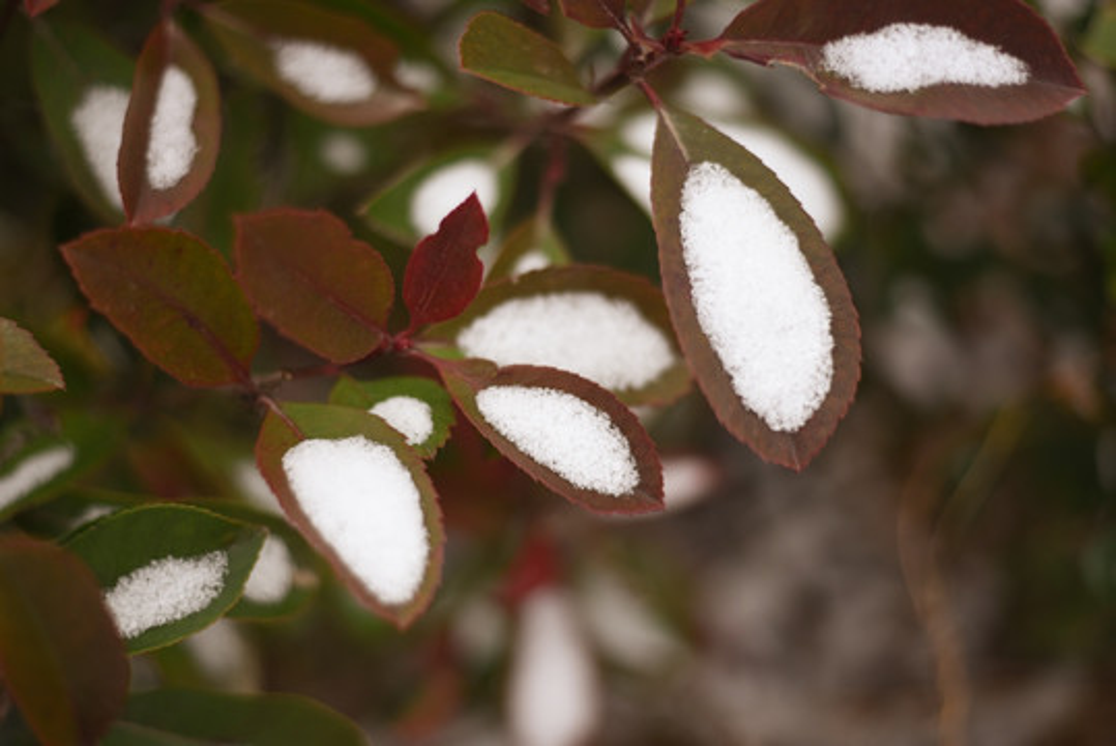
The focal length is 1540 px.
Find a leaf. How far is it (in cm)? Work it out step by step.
Pixel: (752, 293)
Edge pixels: (673, 110), (810, 458)
Apparent span = √((810 - 673)² + (458 - 110)²) = 374 px
Actual span ≈ 4.9 cm
Distance from the camera = focal length × actual span / apparent span = 1540 × 4.9 / 374 = 20.2 cm
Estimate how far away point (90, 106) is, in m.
0.25
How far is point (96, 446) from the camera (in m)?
0.25
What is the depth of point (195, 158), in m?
0.22
